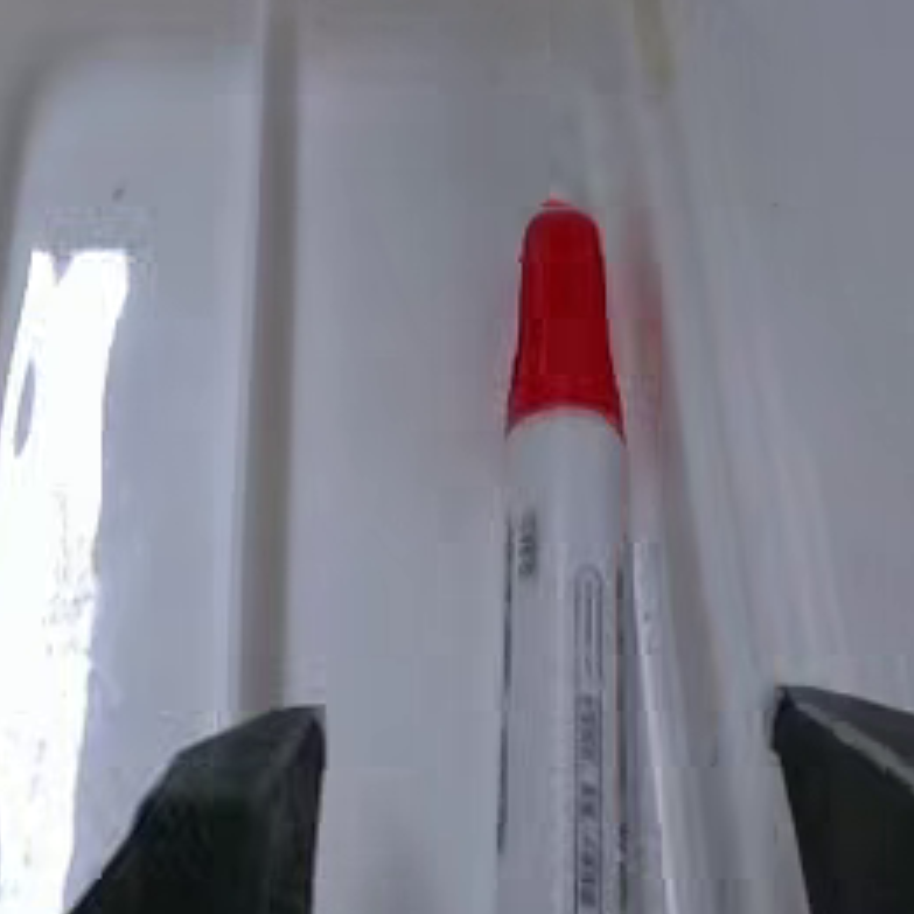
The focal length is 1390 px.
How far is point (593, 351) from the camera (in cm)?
15.1
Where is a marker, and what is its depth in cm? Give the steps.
Location: (558, 810)
Edges: (499, 819), (632, 819)
Apparent size = 632 − 499 = 133 px
Actual size ≈ 1.2 cm
Depth = focal length × actual size / apparent size = 1390 × 1.2 / 133 = 12.5 cm
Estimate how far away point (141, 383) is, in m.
0.16
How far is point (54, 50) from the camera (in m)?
0.19
